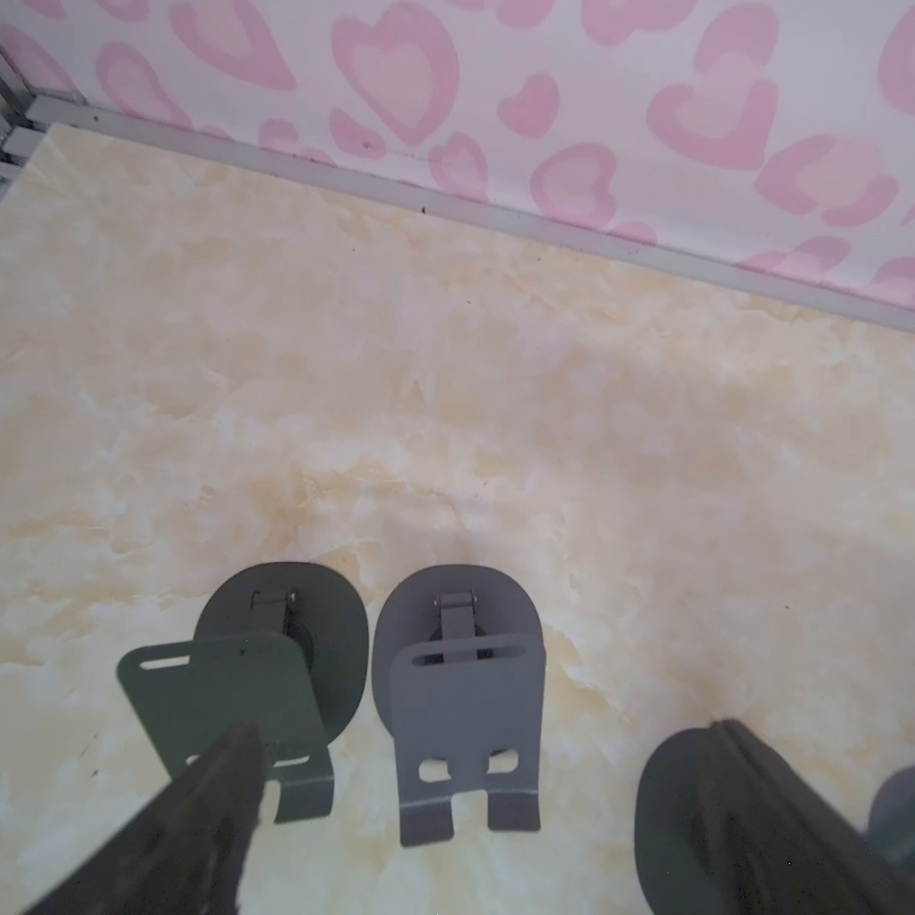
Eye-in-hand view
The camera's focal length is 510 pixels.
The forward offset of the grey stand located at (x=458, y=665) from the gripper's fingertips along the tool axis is seven centimetres.
